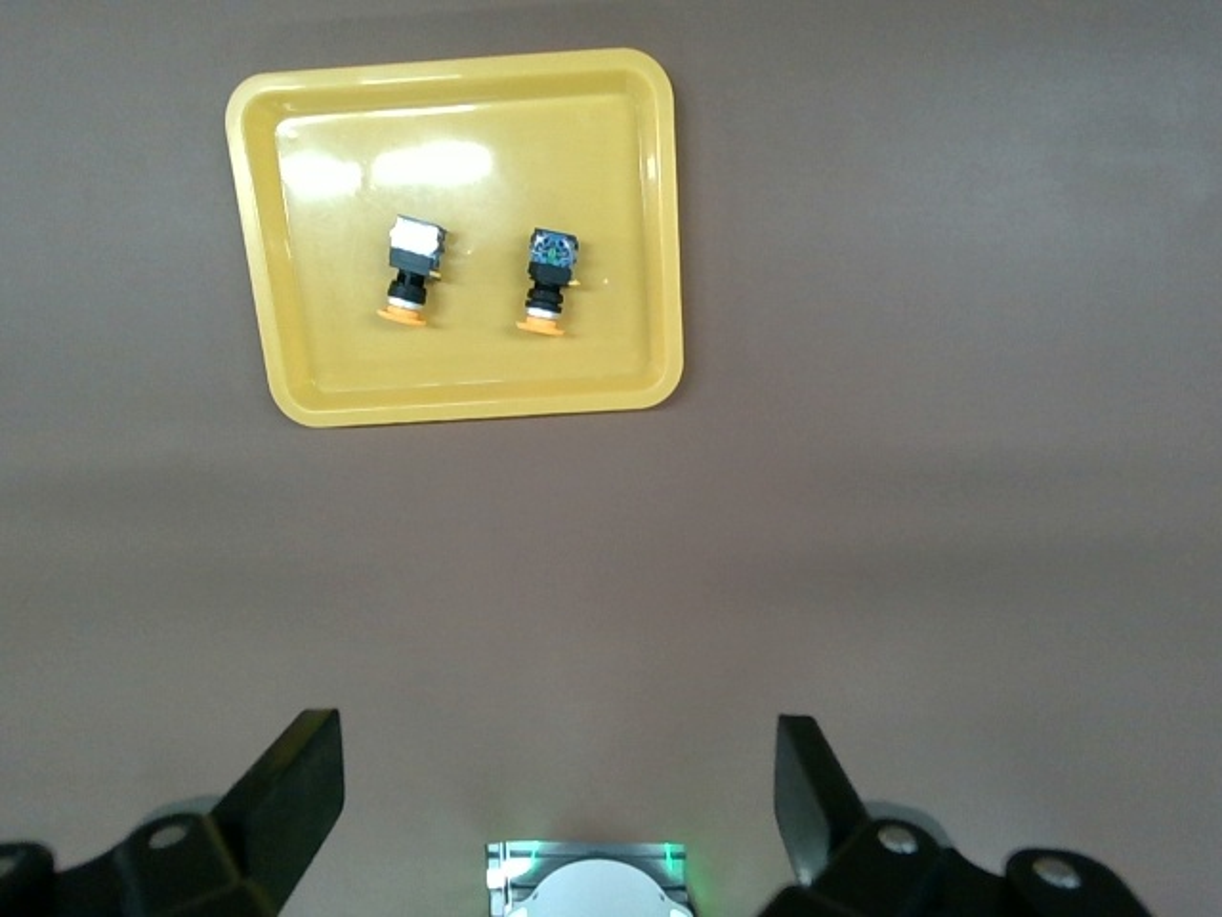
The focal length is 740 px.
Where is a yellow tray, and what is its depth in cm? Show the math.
Location: (485, 148)
Opposite edges: (246, 251), (677, 225)
Apparent size = sqrt((677 - 246)^2 + (251 - 225)^2) = 432 px
Real size: about 33.4 cm
Depth = focal length * real size / apparent size = 740 * 33.4 / 432 = 57.2 cm
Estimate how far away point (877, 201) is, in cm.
57.8
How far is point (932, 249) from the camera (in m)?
0.585
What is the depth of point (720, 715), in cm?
68.9
